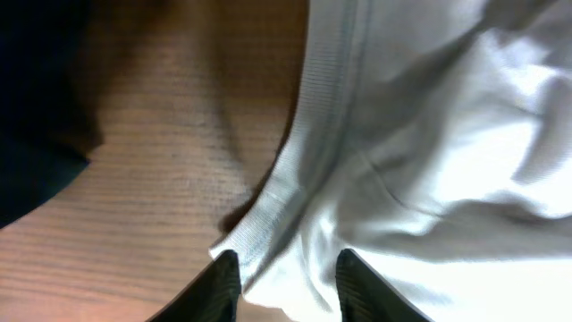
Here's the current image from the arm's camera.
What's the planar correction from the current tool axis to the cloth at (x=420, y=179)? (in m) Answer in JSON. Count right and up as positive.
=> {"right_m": 0.048, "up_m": 0.021}
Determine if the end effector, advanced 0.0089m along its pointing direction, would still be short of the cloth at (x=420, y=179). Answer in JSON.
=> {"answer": true}
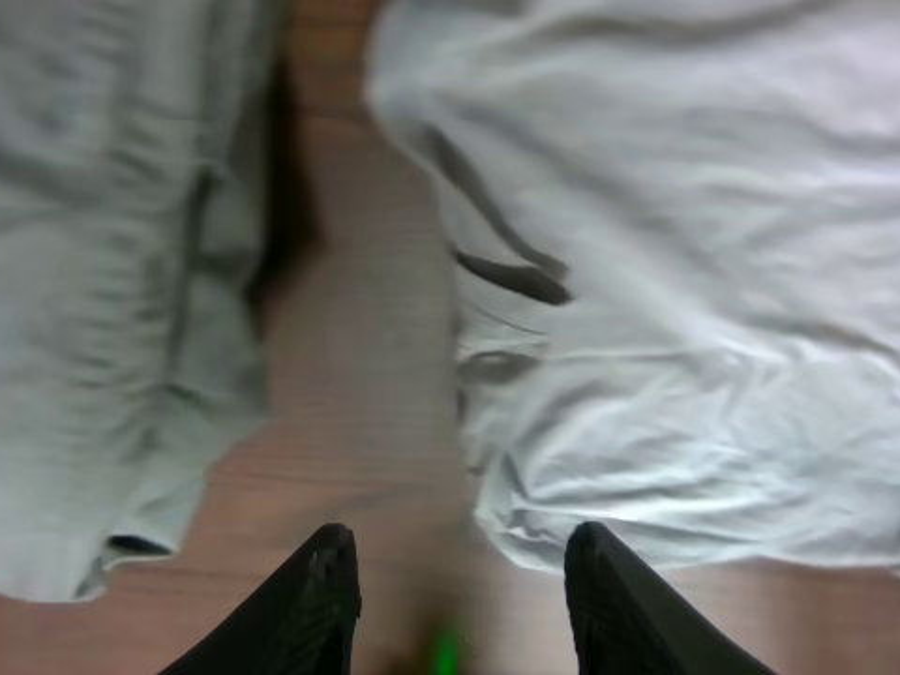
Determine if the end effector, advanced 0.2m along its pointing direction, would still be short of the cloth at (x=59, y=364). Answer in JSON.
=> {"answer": false}
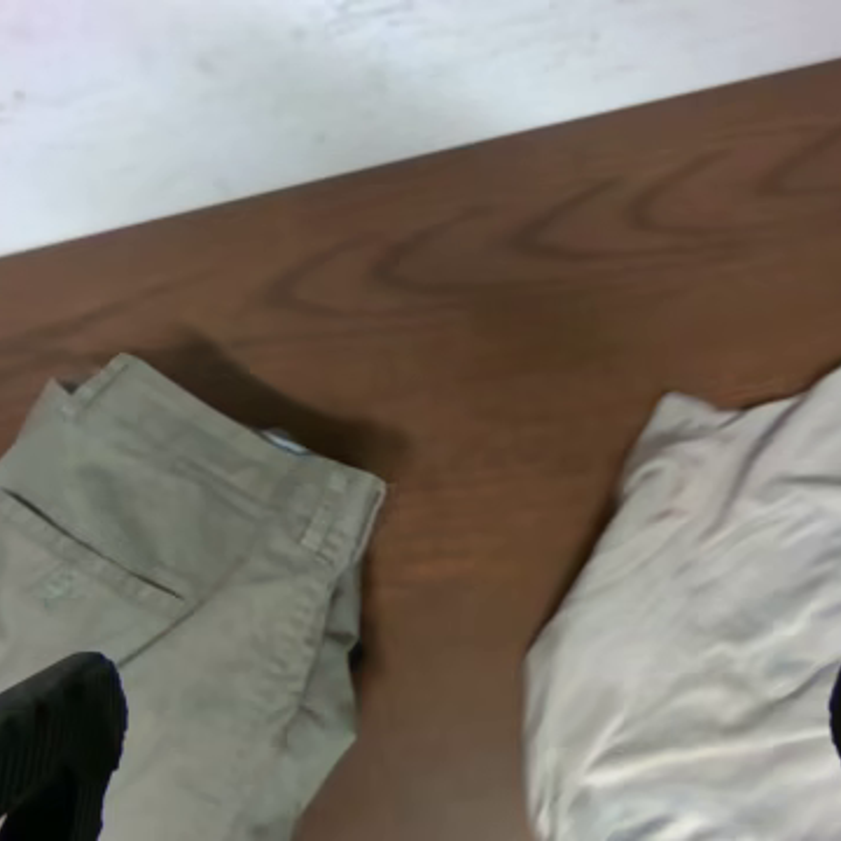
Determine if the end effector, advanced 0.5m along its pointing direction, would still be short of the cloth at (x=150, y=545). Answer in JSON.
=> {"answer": false}
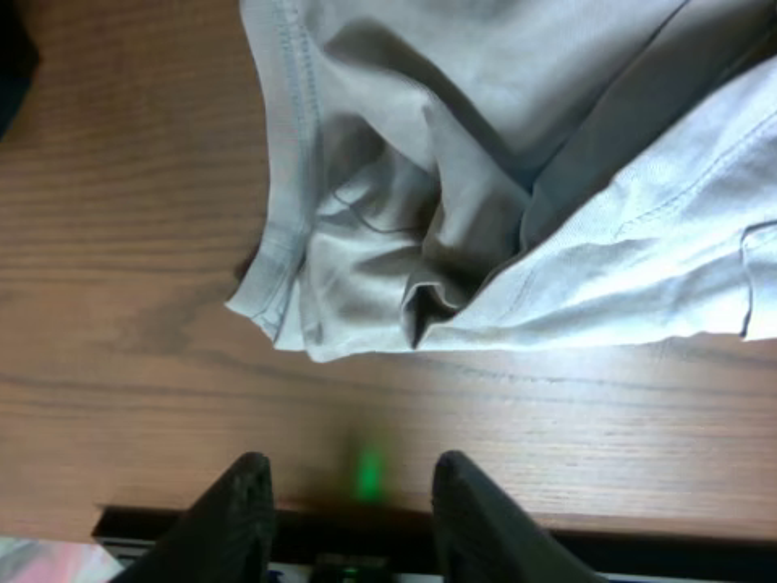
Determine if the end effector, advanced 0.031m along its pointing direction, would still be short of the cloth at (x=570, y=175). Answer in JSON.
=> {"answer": true}
